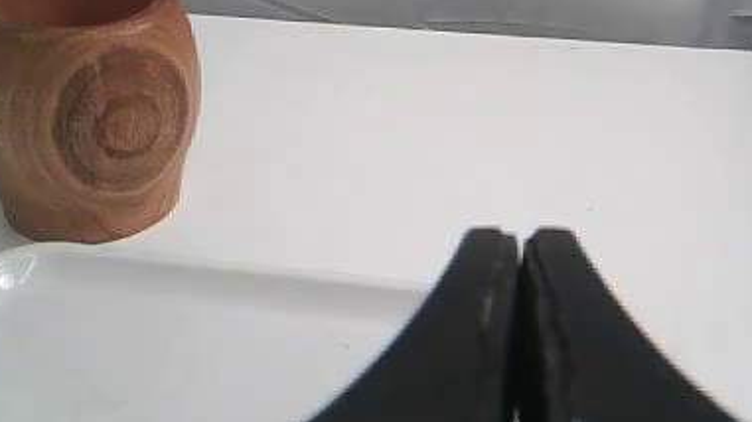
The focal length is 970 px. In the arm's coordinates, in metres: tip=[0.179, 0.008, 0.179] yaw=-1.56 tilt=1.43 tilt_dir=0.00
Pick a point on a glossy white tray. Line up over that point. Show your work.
Glossy white tray: pixel (91, 403)
Where the gripper would land: below the picture
Gap right in the picture ≈ -0.135 m
Gap up in the picture ≈ 0.177 m
Picture right, in the arm's axes = (cos(yaw), sin(yaw)) = (cos(-1.56), sin(-1.56)) = (0.011, -1.000)
Picture up, in the arm's axes = (-sin(yaw), cos(yaw)) = (1.000, 0.011)
Move = gap right * picture right + gap up * picture up = -0.135 * (0.011, -1.000) + 0.177 * (1.000, 0.011) = (0.176, 0.137) m
Goal = tip + move = (0.179, 0.008) + (0.176, 0.137) = (0.355, 0.145) m
Distance to move = sqrt(0.176^2 + 0.137^2) = 0.223 m
Lined up before the move (within 0.02 m)? 0.223 >= 0.02, so no
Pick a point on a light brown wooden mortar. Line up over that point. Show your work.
Light brown wooden mortar: pixel (79, 103)
Where the gripper would land: below the picture
Gap right in the picture ≈ -0.166 m
Gap up in the picture ≈ 0.273 m
Picture right, in the arm's axes = (cos(yaw), sin(yaw)) = (cos(-1.56), sin(-1.56)) = (0.011, -1.000)
Picture up, in the arm's axes = (-sin(yaw), cos(yaw)) = (1.000, 0.011)
Move = gap right * picture right + gap up * picture up = -0.166 * (0.011, -1.000) + 0.273 * (1.000, 0.011) = (0.271, 0.169) m
Goal = tip + move = (0.179, 0.008) + (0.271, 0.169) = (0.450, 0.177) m
Distance to move = sqrt(0.271^2 + 0.169^2) = 0.319 m
Lined up before the move (within 0.02 m)? 0.319 >= 0.02, so no
